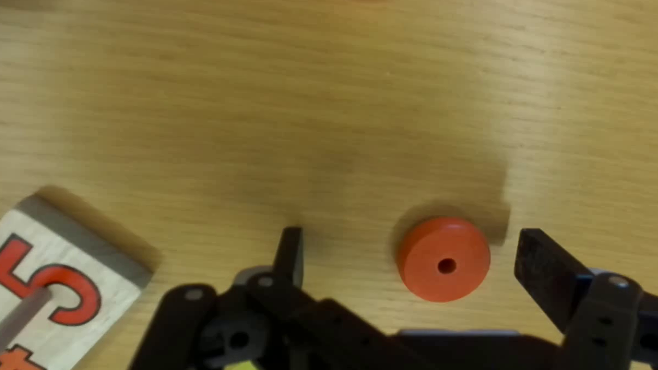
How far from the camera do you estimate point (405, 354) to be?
3.05 inches

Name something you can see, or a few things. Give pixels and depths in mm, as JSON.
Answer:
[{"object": "orange disc", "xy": [438, 261], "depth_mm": 161}]

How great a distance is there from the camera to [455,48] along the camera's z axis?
141 mm

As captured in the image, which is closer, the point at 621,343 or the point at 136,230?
the point at 621,343

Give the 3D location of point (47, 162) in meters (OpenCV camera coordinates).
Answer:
(-0.102, -0.008, 0.148)

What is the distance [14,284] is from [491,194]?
0.19 meters

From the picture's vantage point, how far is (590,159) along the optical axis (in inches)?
6.29

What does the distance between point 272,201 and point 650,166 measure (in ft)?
0.51

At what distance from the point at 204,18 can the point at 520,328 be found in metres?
0.19

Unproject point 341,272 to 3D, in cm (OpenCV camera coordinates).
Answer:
(0.5, 3.8, 17.3)

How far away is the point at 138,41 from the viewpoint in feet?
0.44

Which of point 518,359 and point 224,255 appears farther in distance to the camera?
point 224,255

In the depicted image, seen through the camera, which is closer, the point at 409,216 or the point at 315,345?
the point at 315,345

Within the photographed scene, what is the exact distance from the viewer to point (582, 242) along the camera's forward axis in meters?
0.17

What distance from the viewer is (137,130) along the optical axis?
0.477ft

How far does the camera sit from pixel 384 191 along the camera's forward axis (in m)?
0.16

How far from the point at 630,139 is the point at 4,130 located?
235mm

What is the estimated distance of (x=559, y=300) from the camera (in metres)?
0.13
